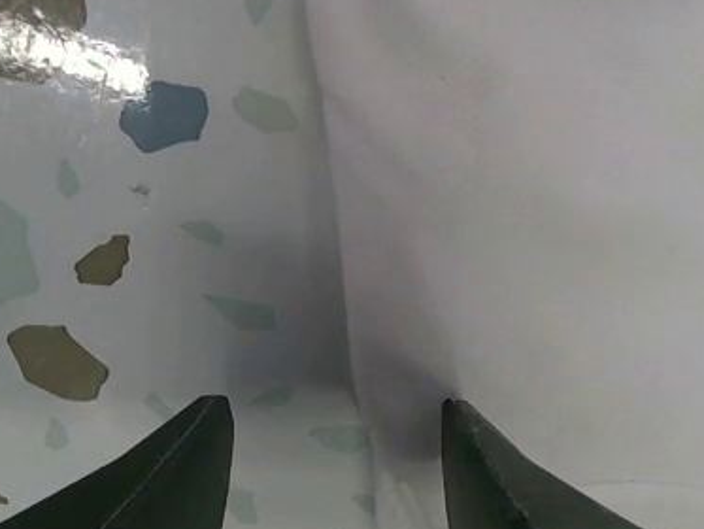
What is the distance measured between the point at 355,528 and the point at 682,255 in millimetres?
98

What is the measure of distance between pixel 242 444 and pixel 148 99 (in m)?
0.077

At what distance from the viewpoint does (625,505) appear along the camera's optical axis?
0.177m

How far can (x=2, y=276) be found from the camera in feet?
0.468

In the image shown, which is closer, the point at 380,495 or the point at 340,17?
the point at 340,17

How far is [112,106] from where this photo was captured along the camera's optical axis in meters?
0.130

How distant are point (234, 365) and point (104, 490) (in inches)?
2.40

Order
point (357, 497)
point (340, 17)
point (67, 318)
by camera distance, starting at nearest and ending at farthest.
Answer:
point (340, 17)
point (67, 318)
point (357, 497)

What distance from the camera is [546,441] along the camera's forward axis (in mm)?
167

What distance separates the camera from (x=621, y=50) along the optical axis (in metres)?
0.129

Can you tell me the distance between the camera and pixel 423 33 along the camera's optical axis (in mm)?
126

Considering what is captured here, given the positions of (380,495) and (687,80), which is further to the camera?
(380,495)

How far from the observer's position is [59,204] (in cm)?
13.7

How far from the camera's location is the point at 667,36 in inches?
5.05

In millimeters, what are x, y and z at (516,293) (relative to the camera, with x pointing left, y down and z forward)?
(-34, 6, 150)

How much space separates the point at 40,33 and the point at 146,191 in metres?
0.031

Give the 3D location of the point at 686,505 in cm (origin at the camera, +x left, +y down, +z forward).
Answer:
(-8.4, 6.0, 17.8)

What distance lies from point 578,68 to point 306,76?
0.048m

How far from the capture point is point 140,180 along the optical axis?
0.445ft

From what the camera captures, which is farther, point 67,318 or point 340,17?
point 67,318

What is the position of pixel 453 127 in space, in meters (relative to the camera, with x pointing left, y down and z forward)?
(-0.019, -0.025, 0.134)

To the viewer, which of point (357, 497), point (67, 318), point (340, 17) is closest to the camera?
point (340, 17)
